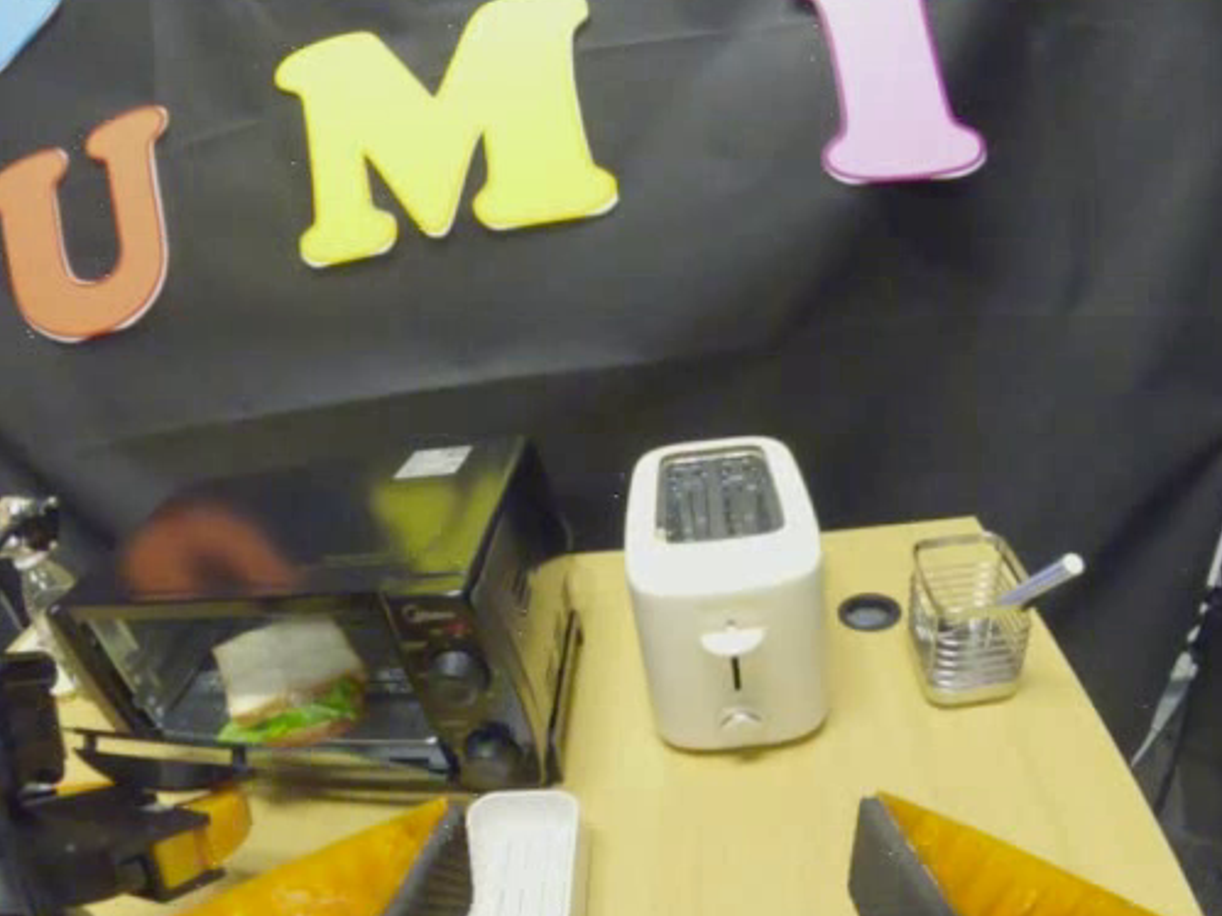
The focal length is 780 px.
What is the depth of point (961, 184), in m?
0.70
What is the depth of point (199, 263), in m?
0.79
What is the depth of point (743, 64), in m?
0.67
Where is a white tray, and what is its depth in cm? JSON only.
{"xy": [522, 897], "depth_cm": 40.6}
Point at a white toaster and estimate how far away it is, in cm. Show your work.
Pixel: (728, 618)
Edge pixels: (635, 608), (822, 583)
Span in pixels = sqrt((822 - 635)^2 + (608 - 583)^2) = 189 px
True span: about 11.7 cm
Distance = focal length * true span / span in pixels = 780 * 11.7 / 189 = 48.3 cm
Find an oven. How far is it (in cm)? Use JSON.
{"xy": [331, 603], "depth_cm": 42.9}
